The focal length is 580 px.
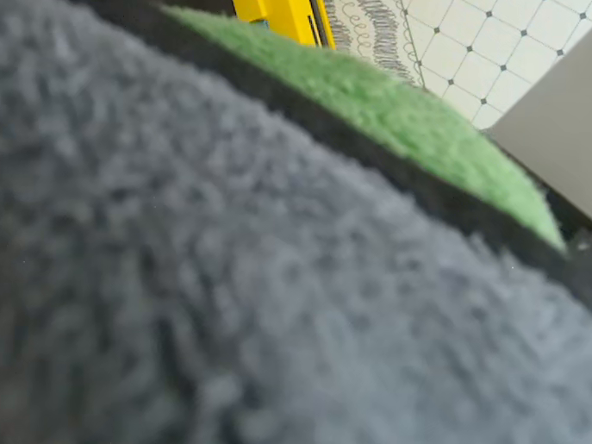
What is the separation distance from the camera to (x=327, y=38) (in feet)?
2.140

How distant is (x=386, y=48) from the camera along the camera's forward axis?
702 mm

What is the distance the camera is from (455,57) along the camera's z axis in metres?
0.684

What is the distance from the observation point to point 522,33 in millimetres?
656

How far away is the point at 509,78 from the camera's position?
0.676 meters

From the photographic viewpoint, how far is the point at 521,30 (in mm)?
655

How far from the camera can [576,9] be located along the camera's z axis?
633mm
